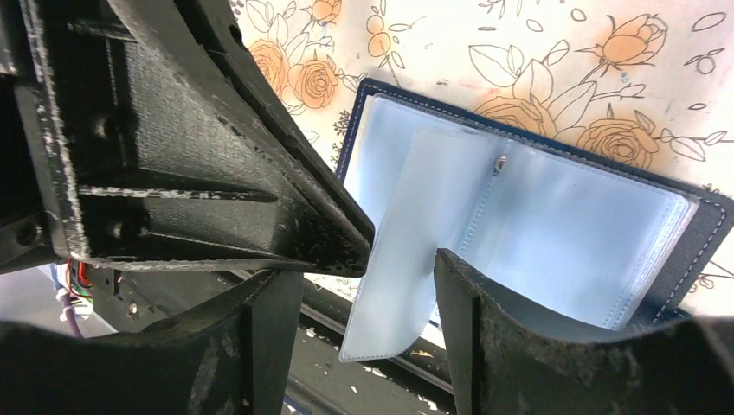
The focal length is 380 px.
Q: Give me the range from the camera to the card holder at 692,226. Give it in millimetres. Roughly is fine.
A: About 132 mm
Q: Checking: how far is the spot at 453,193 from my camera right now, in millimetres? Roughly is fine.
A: About 154 mm
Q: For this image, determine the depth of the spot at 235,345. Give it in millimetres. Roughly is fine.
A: About 76 mm
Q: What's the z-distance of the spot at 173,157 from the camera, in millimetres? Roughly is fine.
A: About 102 mm
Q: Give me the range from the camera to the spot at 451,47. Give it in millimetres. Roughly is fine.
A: About 167 mm
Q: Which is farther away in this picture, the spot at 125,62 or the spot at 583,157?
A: The spot at 583,157
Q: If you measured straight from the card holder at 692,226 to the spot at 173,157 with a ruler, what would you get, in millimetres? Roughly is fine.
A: About 173 mm
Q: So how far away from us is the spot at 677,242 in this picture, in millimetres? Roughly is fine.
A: About 135 mm
